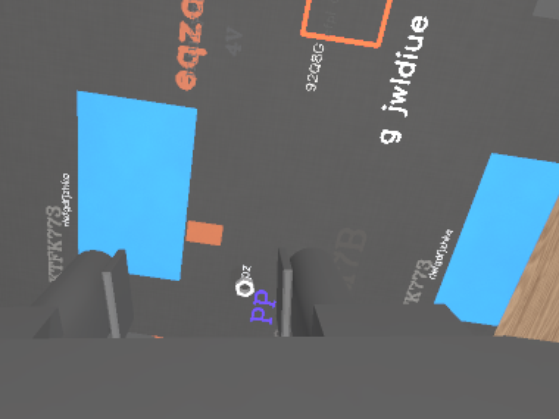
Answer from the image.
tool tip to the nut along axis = 10.8 cm.
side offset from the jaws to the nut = Right 1.4 cm.
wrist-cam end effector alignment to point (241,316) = Right 1.2 cm and down 7.8 cm.
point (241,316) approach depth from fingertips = 11.1 cm.
